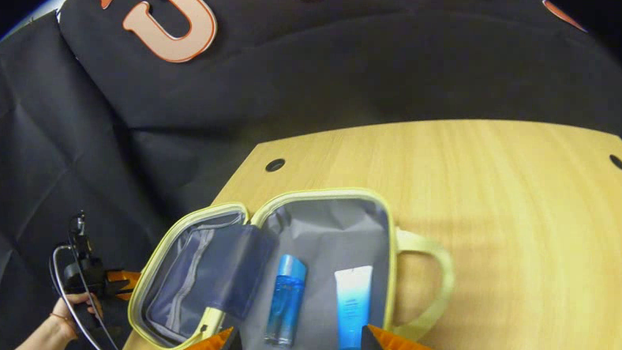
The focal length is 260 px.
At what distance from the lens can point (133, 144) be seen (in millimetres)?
704

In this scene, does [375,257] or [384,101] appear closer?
[375,257]

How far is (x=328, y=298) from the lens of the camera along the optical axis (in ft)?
0.91

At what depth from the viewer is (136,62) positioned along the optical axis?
0.53 metres

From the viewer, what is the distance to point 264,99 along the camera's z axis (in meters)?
0.59

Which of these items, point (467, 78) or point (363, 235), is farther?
point (467, 78)

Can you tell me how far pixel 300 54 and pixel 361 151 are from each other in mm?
270

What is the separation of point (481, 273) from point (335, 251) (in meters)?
0.20

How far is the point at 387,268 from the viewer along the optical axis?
264mm

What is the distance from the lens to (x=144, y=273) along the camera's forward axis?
339mm

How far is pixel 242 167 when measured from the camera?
0.71m

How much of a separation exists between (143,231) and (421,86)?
0.89 metres

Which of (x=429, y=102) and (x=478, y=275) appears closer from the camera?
(x=478, y=275)

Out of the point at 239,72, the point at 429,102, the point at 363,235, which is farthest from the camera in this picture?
the point at 239,72

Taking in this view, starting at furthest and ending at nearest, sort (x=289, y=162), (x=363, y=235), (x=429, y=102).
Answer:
1. (x=289, y=162)
2. (x=429, y=102)
3. (x=363, y=235)

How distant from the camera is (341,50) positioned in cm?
44.4

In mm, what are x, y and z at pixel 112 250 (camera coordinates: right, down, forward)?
(-681, 255, 635)

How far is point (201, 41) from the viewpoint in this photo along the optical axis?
47.9cm

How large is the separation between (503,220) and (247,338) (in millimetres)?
392

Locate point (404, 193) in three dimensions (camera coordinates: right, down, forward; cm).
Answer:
(15.4, 2.8, 39.6)

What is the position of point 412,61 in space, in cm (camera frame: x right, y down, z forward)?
(19.2, -25.6, 41.3)

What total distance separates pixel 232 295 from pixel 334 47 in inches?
20.02

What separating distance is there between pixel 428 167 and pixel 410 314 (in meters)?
0.29
